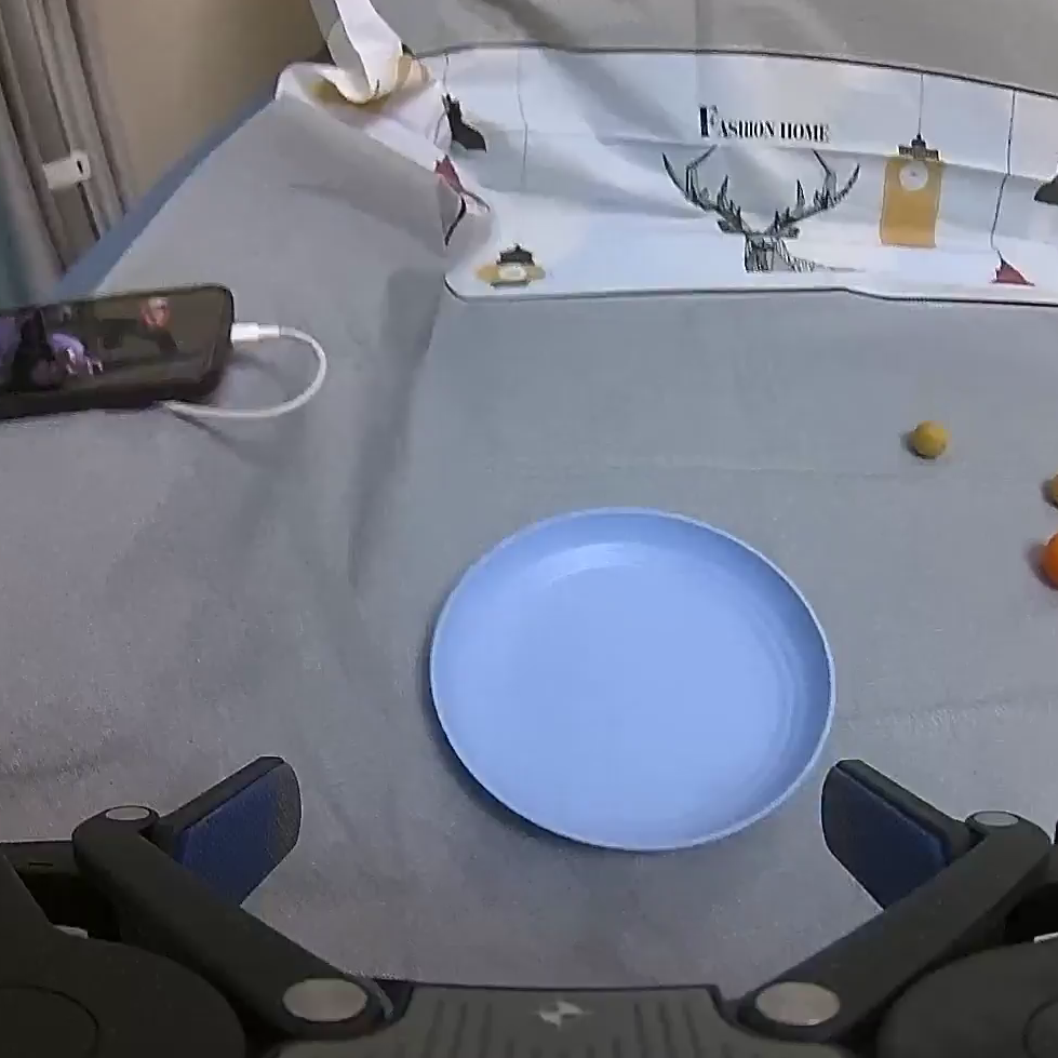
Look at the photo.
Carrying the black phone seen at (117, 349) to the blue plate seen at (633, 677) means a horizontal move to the right in the frame.
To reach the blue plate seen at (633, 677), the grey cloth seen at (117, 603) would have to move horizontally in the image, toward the right.
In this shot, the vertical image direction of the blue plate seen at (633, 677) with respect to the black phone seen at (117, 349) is down.
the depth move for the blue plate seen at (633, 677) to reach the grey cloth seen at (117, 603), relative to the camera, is closer
